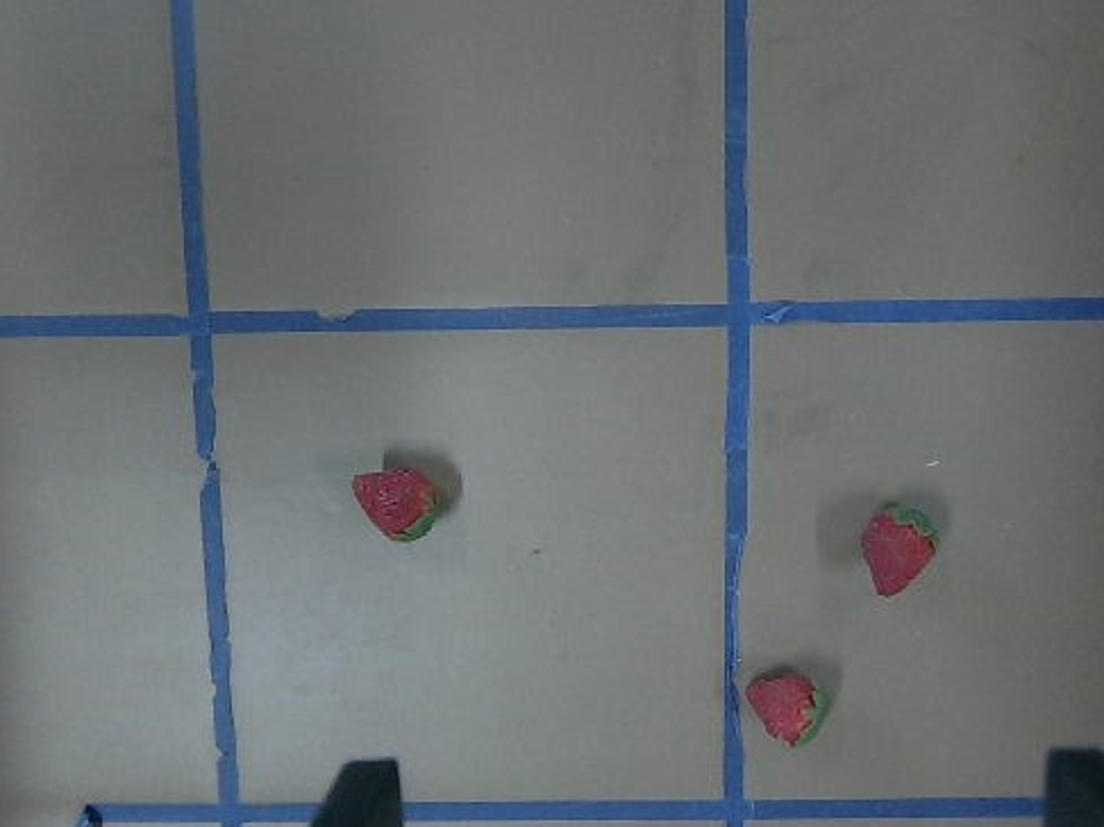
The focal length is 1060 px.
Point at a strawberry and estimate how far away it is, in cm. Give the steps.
Position in the image: (898, 541)
Endpoints: (870, 571), (925, 517)
Size in the image = sqrt((925 - 870)**2 + (571 - 517)**2) = 77 px
Real size ~ 3.4 cm
Distance from the camera = focal length * real size / size in the image = 1060 * 3.4 / 77 = 46.8 cm
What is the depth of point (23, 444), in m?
0.49
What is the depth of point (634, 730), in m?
0.50
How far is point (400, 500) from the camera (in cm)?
46.1
